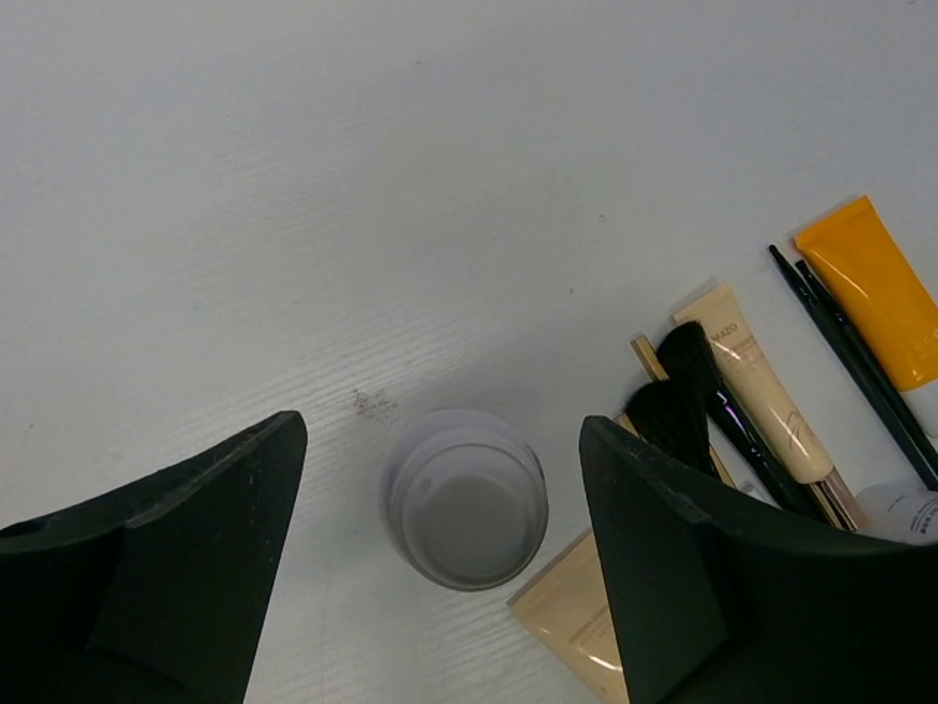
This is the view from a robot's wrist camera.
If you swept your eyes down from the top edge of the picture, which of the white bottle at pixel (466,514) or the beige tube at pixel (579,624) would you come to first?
the white bottle

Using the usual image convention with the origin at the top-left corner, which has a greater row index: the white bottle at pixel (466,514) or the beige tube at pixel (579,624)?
the beige tube

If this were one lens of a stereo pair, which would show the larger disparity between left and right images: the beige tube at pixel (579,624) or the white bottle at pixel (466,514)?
the white bottle

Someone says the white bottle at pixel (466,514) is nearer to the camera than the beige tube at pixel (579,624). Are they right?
yes

